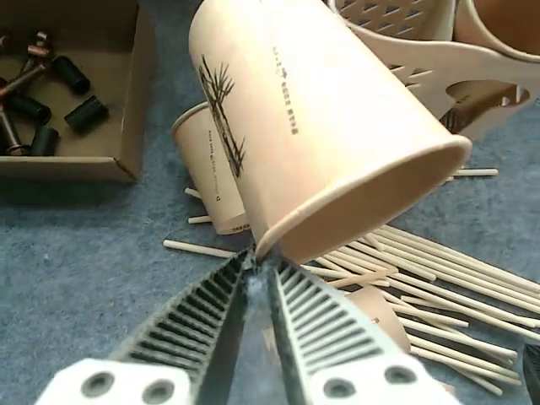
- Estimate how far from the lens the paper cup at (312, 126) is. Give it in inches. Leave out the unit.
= 4.3
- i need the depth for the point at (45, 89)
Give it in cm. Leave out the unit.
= 36.5
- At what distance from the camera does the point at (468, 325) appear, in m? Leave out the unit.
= 0.314
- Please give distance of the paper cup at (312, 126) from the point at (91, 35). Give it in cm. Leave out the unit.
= 35.3
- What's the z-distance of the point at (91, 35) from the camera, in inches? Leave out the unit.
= 14.7
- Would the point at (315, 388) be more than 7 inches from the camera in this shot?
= No
